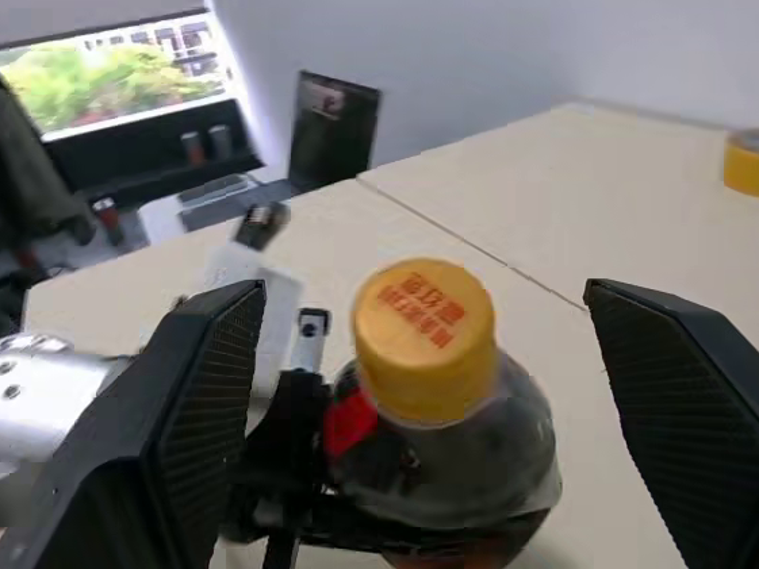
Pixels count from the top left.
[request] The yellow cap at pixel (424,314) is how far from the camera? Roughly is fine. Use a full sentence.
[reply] The yellow cap at pixel (424,314) sits 0.09 meters from the camera.
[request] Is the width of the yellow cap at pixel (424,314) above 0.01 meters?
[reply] Yes.
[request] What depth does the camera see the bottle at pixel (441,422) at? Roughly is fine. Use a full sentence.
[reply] The depth of the bottle at pixel (441,422) is 0.10 meters.
